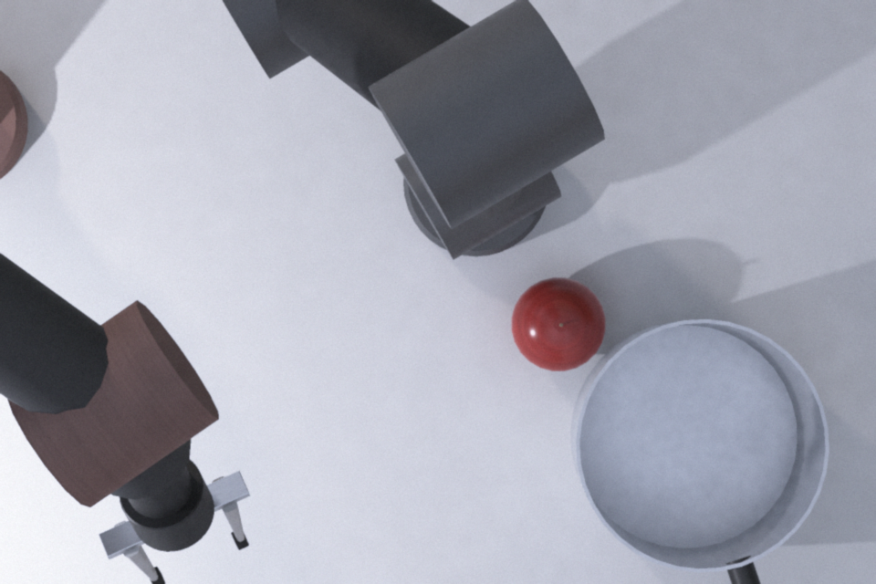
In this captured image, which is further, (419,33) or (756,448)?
(756,448)

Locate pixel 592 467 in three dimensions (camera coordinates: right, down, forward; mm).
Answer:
(130, 148, 1752)

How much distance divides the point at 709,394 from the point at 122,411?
2.210 feet

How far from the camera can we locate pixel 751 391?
5.748 feet

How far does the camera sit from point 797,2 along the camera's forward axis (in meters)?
1.76

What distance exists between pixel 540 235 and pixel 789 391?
246 mm

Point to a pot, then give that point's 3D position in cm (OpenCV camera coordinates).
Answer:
(700, 445), at (22.1, 13.0, 175.2)

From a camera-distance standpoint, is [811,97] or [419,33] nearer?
[419,33]

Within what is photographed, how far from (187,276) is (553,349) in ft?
1.04

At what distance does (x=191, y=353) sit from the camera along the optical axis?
175.6 centimetres

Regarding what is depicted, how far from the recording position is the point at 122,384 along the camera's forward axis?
122.1cm

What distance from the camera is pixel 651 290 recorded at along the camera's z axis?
175.6 centimetres

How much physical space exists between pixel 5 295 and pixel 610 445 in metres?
0.70

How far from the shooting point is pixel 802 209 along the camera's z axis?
1.76 metres

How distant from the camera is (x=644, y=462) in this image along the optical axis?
1.75m

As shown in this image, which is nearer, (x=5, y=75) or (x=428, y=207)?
(x=428, y=207)

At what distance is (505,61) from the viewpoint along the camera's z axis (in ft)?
3.70

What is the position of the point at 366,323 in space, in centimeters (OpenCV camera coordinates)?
(-6.0, 2.7, 175.6)
